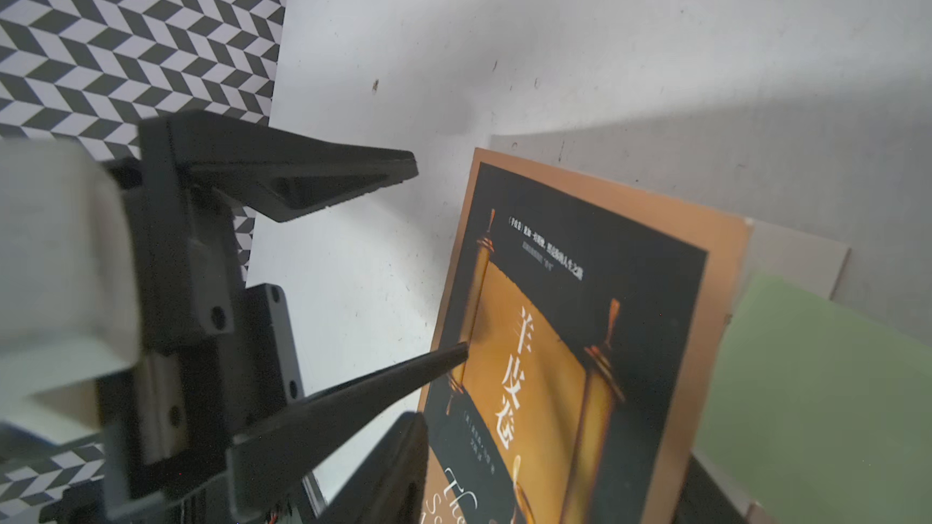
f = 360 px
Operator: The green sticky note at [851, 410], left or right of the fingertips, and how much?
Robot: I'd say 9.1 centimeters right.
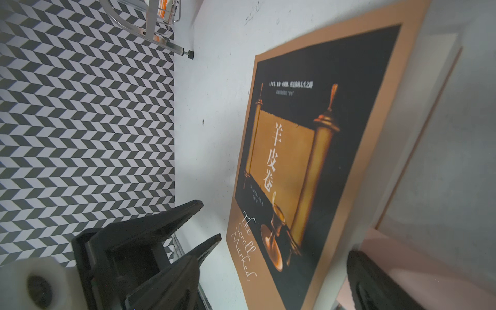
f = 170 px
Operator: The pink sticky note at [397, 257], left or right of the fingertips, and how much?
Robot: I'd say 7.2 centimeters right.
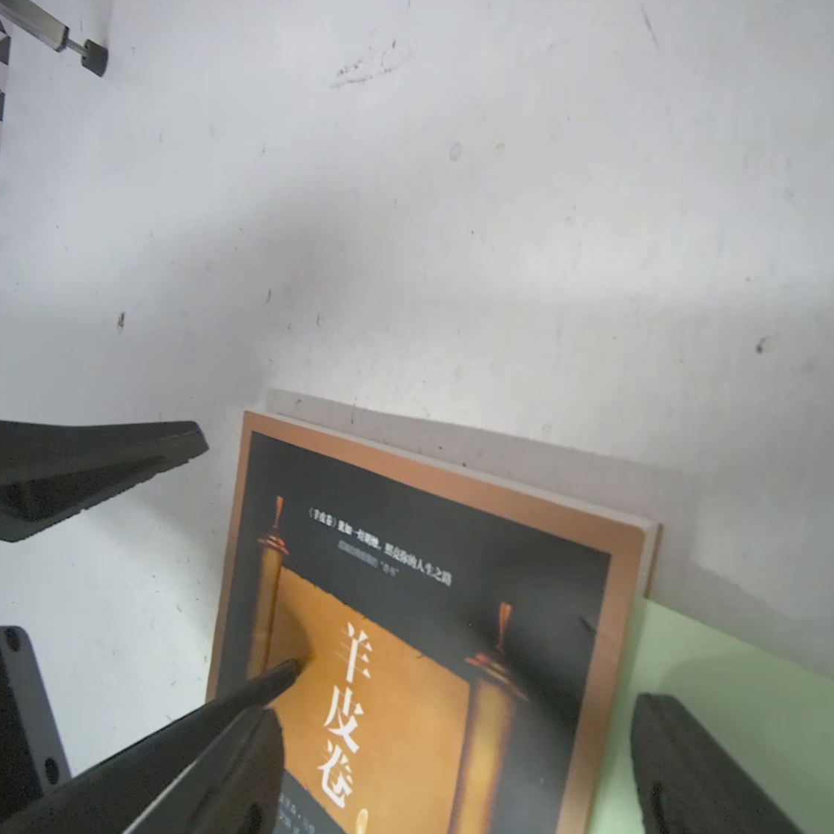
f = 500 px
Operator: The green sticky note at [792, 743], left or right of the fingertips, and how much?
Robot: I'd say 7.3 centimeters right.
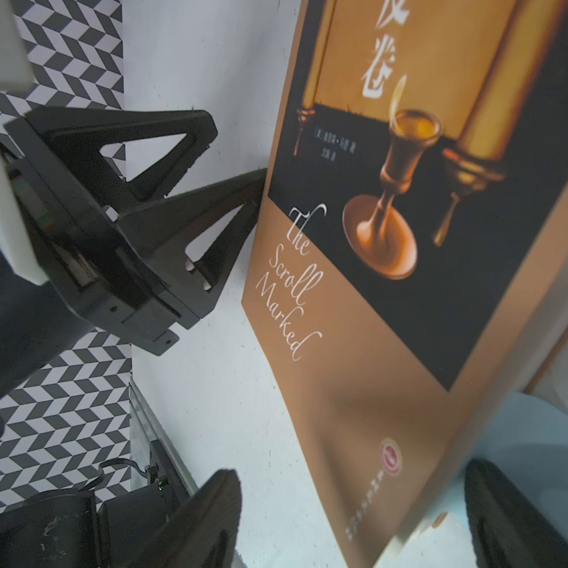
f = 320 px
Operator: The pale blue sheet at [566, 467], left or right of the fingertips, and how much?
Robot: I'd say 6.2 centimeters right.
